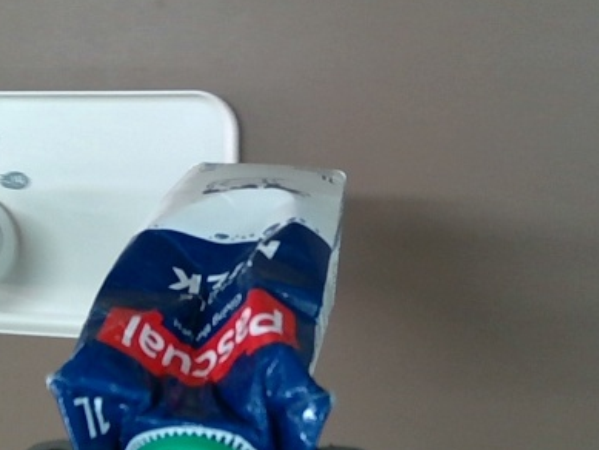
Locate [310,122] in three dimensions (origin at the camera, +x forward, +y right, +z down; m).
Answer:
(0.495, 0.008, -0.085)

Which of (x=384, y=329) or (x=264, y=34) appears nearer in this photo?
(x=264, y=34)

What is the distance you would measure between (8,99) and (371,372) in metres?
0.401

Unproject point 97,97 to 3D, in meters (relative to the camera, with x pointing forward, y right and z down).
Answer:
(0.496, -0.174, -0.110)

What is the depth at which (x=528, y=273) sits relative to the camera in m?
0.511

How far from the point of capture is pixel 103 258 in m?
0.525

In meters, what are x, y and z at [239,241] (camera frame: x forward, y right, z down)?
(0.176, -0.018, 0.005)

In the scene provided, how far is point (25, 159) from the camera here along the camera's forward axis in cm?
51.1

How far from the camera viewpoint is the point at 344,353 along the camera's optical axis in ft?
1.752

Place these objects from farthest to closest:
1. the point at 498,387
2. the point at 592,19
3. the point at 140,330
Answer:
the point at 498,387 > the point at 592,19 > the point at 140,330

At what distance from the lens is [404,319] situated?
1.723ft

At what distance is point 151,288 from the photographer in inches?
5.91

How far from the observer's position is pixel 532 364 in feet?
1.730

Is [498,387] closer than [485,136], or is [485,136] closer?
[485,136]

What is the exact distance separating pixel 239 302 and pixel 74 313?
0.443m

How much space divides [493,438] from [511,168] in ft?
0.778

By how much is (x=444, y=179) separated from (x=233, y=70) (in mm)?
196

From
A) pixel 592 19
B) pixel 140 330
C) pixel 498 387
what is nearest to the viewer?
pixel 140 330

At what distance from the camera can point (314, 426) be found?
0.120 metres

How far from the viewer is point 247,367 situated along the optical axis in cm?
12.7

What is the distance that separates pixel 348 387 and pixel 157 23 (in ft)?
1.167

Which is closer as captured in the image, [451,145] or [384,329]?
[451,145]

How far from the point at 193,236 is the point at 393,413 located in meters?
0.417
